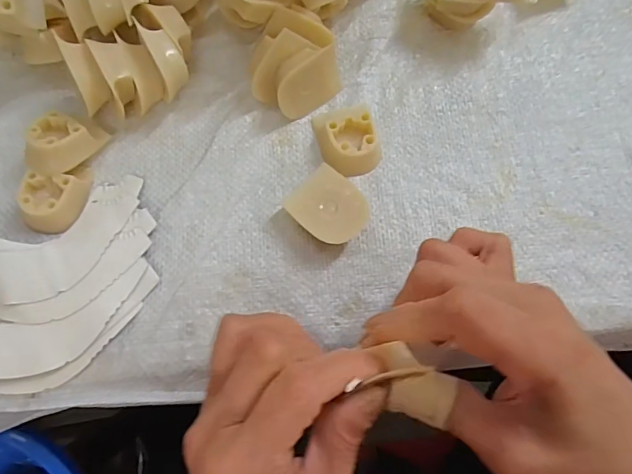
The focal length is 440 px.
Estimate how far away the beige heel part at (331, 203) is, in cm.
26.6
